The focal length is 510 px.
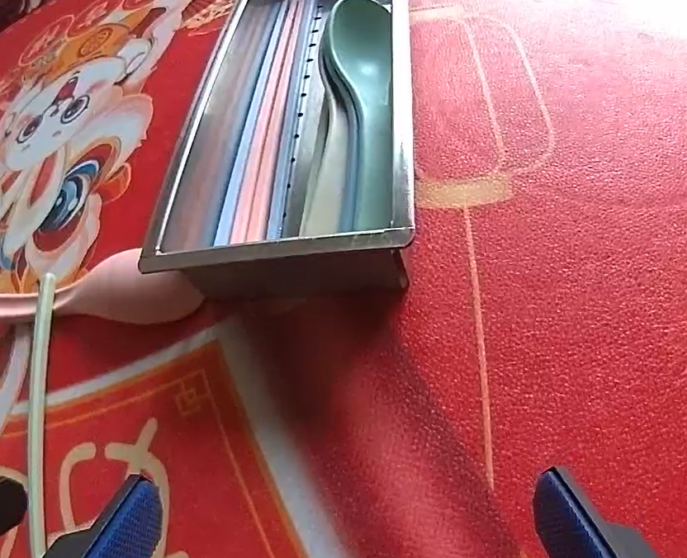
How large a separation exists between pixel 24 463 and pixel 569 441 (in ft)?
0.75

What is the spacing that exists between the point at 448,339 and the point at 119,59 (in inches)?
13.39

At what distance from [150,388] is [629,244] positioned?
7.71 inches

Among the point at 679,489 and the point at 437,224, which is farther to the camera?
the point at 437,224

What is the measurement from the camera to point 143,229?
240mm

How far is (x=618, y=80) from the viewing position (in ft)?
0.70

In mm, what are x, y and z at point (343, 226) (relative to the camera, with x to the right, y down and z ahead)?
(0, -19, 185)

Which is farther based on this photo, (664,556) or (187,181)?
(187,181)

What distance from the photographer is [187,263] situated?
0.544 feet

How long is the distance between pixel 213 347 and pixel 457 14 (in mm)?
227

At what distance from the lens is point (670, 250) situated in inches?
6.51

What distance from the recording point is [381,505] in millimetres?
150

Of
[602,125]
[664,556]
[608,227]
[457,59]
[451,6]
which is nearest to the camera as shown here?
[664,556]

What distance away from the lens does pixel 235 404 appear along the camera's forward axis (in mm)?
180

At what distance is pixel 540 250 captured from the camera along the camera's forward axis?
179 millimetres

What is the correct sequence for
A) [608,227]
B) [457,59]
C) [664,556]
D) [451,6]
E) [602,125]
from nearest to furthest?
1. [664,556]
2. [608,227]
3. [602,125]
4. [457,59]
5. [451,6]

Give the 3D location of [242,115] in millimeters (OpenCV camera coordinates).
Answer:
(-50, -83, 245)

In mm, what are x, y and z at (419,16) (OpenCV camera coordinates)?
(44, -157, 271)

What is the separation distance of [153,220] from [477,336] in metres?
0.12

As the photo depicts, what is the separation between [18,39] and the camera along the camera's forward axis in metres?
0.50

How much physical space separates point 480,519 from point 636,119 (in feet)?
0.61

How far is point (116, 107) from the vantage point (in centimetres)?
30.9
